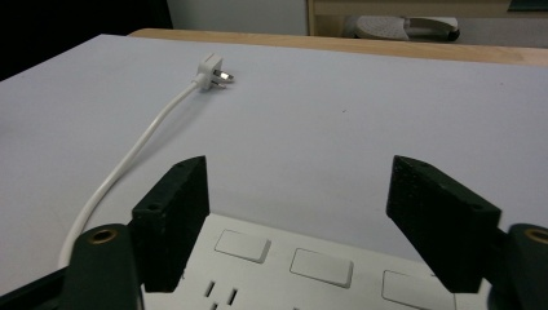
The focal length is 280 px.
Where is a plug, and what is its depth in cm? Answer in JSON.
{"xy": [212, 72], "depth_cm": 31.7}
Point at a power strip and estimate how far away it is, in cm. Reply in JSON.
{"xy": [310, 271], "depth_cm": 13.8}
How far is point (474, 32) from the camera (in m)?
1.613
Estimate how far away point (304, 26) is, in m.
1.364
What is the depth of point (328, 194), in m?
0.202
